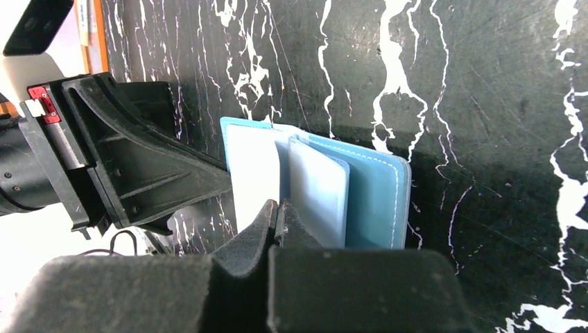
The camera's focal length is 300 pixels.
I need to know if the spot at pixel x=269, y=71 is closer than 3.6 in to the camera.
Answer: No.
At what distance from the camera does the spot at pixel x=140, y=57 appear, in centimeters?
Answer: Roughly 37.5 cm from the viewpoint.
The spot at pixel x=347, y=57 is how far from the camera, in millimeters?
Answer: Roughly 134 mm.
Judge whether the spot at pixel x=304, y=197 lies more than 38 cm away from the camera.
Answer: No.
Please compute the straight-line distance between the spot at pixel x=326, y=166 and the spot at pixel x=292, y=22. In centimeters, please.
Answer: approx 7.9 cm
